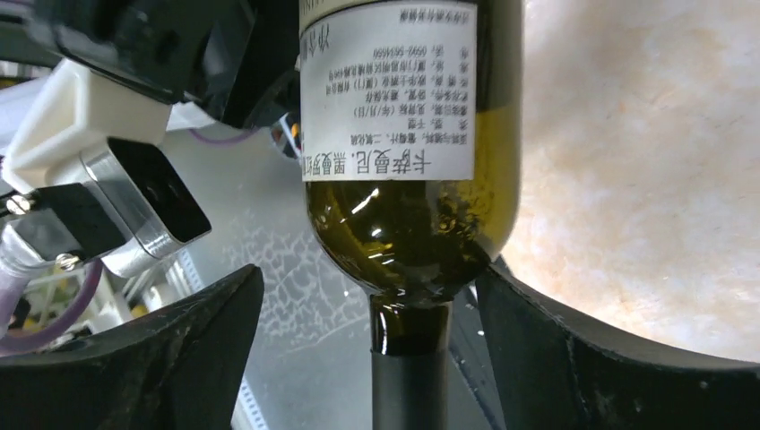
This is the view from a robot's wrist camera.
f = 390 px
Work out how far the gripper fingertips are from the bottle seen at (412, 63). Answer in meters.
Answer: around 0.078 m
